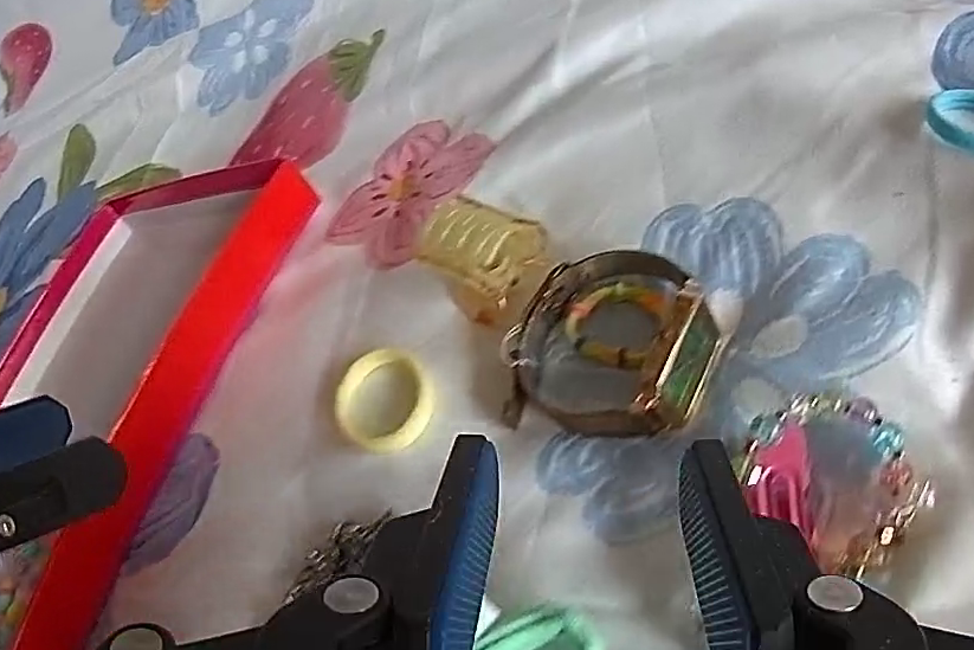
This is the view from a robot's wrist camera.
> Which side of the photo is the wristwatch on, right or left?
A. left
B. right
B
> The wristwatch should sit in the middle of the final image. Adding canvas is not allowed, only trimming: which side, right or left?
A. left
B. right
A
